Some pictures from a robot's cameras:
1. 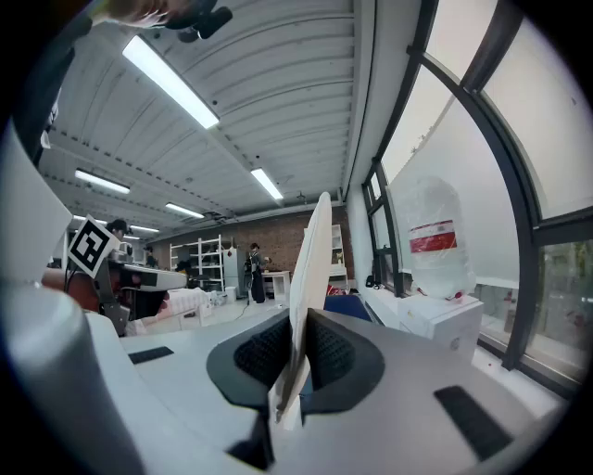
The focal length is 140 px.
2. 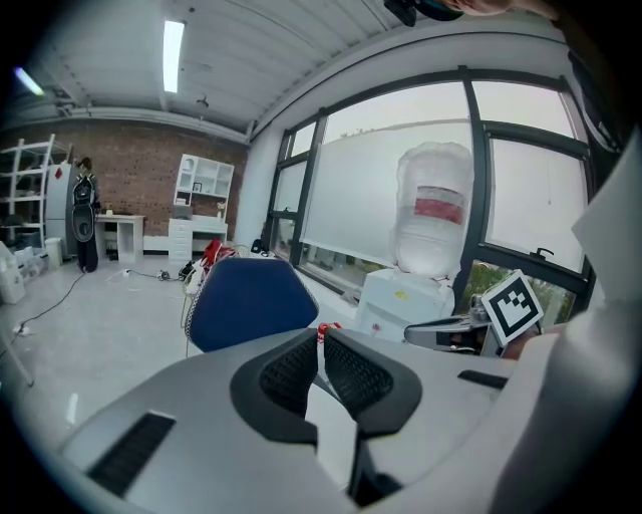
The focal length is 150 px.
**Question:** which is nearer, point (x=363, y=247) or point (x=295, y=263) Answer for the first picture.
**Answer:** The closer one is point (x=363, y=247).

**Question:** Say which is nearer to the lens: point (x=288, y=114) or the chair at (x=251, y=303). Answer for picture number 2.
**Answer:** Pretty sure it's the chair at (x=251, y=303).

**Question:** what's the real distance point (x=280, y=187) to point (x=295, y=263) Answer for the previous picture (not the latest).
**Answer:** approx 225 centimeters

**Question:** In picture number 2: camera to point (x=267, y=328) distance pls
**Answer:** About 50 centimeters from the camera.

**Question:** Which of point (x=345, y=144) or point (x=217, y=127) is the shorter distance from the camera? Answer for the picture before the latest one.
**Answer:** Point (x=217, y=127) sits closer.

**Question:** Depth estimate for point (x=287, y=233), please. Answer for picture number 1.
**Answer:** Roughly 437 centimeters.

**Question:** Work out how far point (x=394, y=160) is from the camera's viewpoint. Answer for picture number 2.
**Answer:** 114 centimeters.

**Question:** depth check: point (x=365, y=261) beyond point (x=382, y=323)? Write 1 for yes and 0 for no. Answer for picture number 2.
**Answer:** 1

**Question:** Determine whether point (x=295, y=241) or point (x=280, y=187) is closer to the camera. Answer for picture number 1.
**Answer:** Point (x=280, y=187) is nearer the lens.

